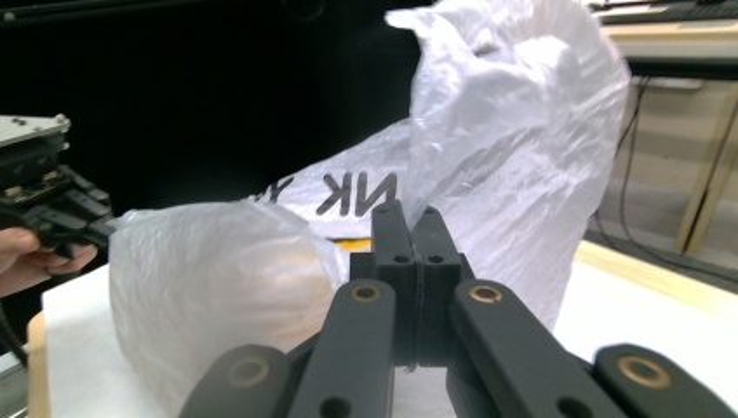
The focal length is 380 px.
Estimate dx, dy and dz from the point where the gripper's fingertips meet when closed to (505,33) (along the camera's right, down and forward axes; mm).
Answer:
(50, -81, 49)

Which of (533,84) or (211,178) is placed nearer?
(533,84)

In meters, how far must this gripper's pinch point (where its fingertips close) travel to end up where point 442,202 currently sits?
0.042

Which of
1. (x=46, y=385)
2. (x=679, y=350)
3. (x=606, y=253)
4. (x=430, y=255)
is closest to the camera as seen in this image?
(x=430, y=255)

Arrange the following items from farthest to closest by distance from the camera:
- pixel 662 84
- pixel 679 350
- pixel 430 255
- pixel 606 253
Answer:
pixel 662 84 → pixel 606 253 → pixel 679 350 → pixel 430 255

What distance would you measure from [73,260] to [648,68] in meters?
1.143

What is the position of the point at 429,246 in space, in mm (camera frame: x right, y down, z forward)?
(15, 9, 92)

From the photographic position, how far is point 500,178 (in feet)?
0.526

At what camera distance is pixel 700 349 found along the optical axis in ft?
1.054

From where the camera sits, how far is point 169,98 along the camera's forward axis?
0.763 metres

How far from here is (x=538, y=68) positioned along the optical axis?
0.154 meters

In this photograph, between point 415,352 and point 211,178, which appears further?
point 211,178

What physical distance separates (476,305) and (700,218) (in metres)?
1.682

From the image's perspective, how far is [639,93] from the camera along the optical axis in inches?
48.59

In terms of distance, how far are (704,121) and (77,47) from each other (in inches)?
64.49

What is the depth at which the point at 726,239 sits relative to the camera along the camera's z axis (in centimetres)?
131.1

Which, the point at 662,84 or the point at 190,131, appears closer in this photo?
the point at 190,131

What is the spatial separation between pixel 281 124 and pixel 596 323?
0.806m

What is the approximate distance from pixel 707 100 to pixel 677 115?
0.258 ft

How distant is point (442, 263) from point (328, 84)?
98.7 centimetres

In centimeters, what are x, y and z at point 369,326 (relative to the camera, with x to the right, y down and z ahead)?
(0.0, 2.0, 6.4)

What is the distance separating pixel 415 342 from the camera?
0.088 m

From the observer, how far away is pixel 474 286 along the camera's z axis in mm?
76

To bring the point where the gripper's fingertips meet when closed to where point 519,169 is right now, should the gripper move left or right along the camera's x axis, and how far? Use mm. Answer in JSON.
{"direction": "right", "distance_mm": 56}

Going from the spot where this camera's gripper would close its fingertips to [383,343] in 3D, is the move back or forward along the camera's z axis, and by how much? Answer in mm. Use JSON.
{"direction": "back", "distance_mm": 53}

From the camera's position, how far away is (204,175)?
0.863m

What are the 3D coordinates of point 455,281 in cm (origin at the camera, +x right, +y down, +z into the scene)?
(1.9, 1.6, 8.4)
